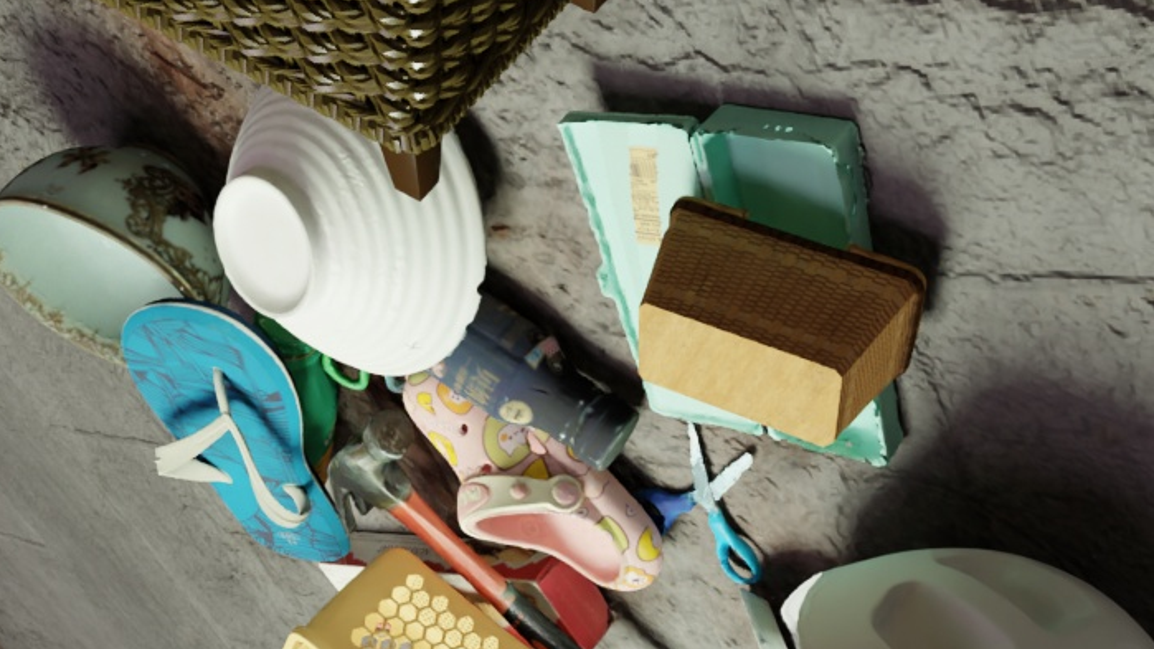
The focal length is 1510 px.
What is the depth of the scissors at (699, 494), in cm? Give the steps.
Edge pixels: (689, 422), (748, 586)
Real size across the view ~ 9.8 cm
Apparent size = sqrt((748 - 689)**2 + (586 - 422)**2) = 174 px
Depth = focal length * real size / apparent size = 1510 * 9.8 / 174 = 85.0 cm
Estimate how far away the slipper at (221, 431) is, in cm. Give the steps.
Edge pixels: (181, 300), (273, 551)
Real size across the view ~ 17.2 cm
Apparent size = sqrt((273 - 181)**2 + (551 - 300)**2) = 267 px
Depth = focal length * real size / apparent size = 1510 * 17.2 / 267 = 97.3 cm
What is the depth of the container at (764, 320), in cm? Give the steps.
Edge pixels: (647, 283), (905, 369)
Real size across the view ~ 11.4 cm
Apparent size = sqrt((905 - 647)**2 + (369 - 283)**2) = 272 px
Depth = focal length * real size / apparent size = 1510 * 11.4 / 272 = 63.3 cm
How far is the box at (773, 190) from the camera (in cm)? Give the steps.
Edge pixels: (735, 105), (735, 431)
Real size across the view ~ 14.8 cm
Apparent size = 431 - 105 = 326 px
Depth = focal length * real size / apparent size = 1510 * 14.8 / 326 = 68.6 cm
